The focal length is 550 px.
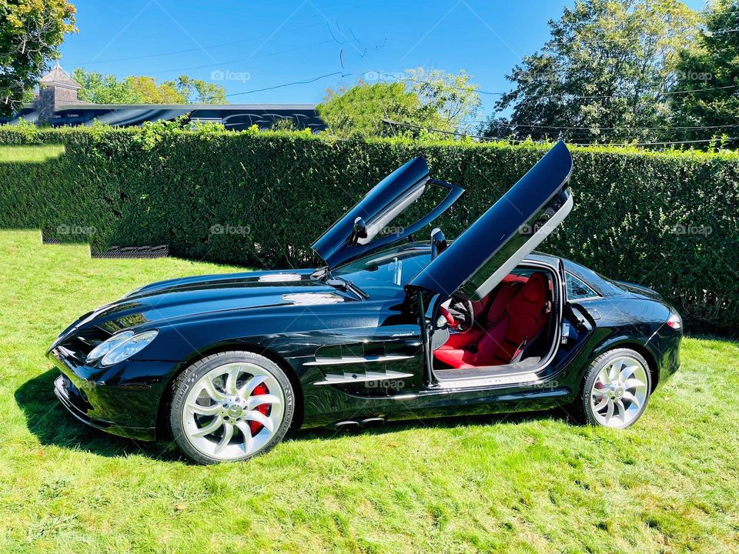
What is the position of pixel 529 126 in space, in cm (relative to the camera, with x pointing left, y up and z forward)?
(-1042, 982, 3591)

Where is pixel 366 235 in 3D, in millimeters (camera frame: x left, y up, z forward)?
(27, 322, 4305)

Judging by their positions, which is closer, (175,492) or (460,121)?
(175,492)

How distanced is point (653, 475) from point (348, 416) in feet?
6.52

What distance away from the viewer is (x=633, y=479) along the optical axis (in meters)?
3.44

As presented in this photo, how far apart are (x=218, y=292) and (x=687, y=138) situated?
1176 inches

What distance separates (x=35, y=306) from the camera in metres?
6.67

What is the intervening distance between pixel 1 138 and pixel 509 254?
558 inches

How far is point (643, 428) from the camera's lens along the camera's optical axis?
4.19m

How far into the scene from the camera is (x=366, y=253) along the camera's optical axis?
439cm

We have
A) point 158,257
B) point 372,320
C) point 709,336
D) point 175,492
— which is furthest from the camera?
point 158,257

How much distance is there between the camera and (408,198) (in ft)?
14.6

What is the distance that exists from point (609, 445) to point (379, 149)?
21.2ft

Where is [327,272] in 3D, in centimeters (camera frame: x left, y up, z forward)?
(35, 3, 454)

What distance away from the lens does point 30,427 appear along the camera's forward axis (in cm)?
359

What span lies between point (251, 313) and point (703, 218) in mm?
6353

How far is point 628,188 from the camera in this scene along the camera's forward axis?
24.4 ft

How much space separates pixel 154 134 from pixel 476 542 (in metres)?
10.6

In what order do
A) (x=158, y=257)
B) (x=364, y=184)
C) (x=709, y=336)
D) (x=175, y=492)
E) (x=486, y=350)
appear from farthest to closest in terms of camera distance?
(x=158, y=257), (x=364, y=184), (x=709, y=336), (x=486, y=350), (x=175, y=492)

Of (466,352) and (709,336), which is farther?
(709,336)

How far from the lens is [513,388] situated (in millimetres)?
3893

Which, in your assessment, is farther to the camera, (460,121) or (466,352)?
(460,121)

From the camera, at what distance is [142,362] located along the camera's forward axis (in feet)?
10.3
